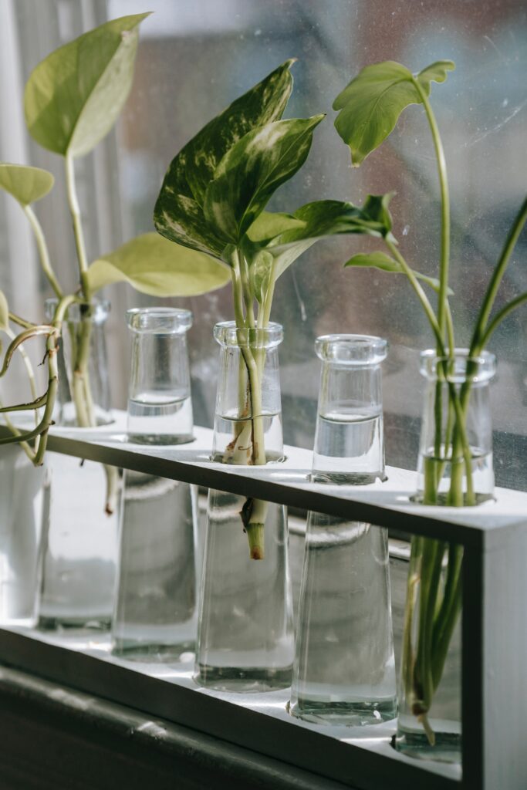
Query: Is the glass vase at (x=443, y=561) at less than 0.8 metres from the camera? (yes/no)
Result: Yes.
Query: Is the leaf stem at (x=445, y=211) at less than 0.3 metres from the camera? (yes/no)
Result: No.
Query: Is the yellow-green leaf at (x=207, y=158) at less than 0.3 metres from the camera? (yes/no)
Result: No.
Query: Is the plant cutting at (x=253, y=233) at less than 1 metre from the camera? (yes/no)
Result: Yes.
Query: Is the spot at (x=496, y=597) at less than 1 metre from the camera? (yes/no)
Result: Yes.
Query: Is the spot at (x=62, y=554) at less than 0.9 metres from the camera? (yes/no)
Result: Yes.
